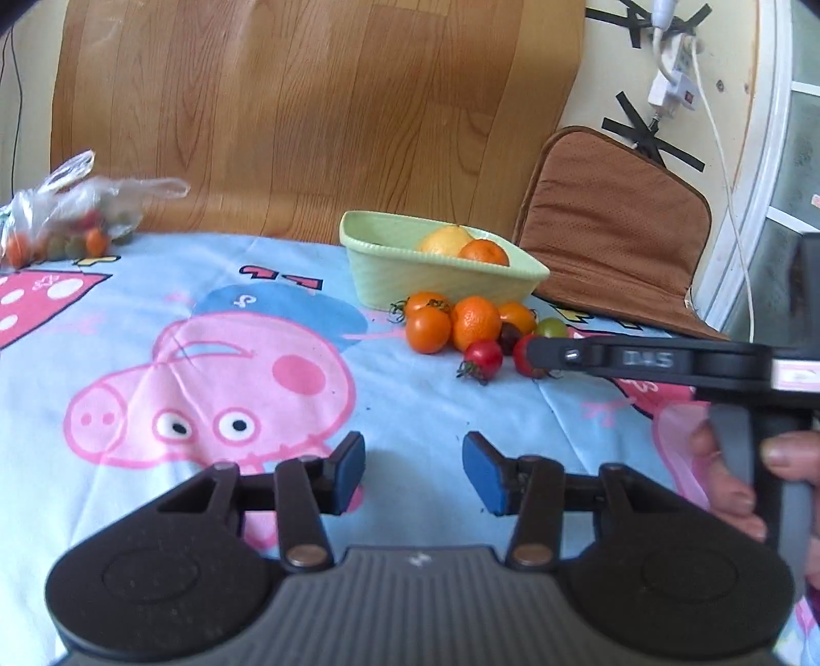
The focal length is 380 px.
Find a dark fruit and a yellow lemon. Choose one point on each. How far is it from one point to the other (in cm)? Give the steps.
Dark fruit: pixel (511, 334), depth ≈ 26.2 cm
Yellow lemon: pixel (445, 241), depth ≈ 31.7 cm
Gap across the image ≈ 9.2 cm
Depth gap = 31.7 - 26.2 = 5.5 cm
Total distance = √(gap across the image² + depth gap²) = √(9.2² + 5.5²) = 10.7 cm
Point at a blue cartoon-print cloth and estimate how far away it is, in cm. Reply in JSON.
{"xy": [169, 357], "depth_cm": 18.9}
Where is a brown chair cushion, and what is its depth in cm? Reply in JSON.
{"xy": [619, 230], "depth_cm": 49.8}
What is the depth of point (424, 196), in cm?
47.1
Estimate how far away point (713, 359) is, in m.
0.123
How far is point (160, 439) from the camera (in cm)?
13.7
